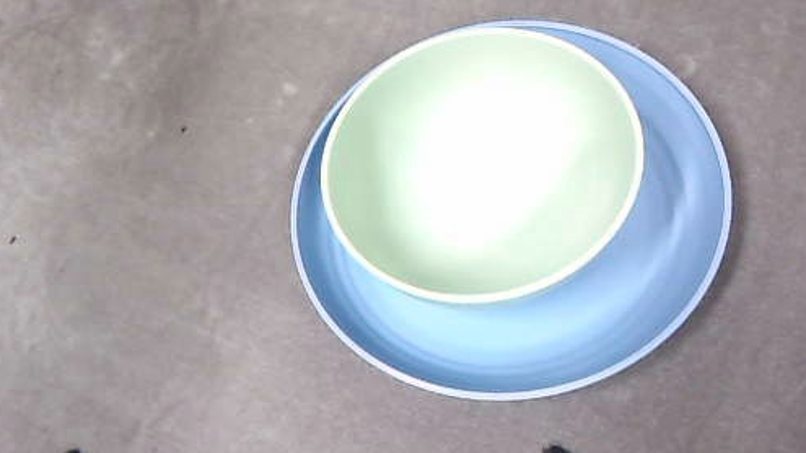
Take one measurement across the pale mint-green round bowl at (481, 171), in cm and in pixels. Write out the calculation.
Physical span ~ 13.6 cm
Opposite edges: (321, 164), (642, 164)
Span in pixels = 642 - 321 = 321 px
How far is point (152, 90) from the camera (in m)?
0.459
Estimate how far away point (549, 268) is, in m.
0.335
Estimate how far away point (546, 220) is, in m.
0.355
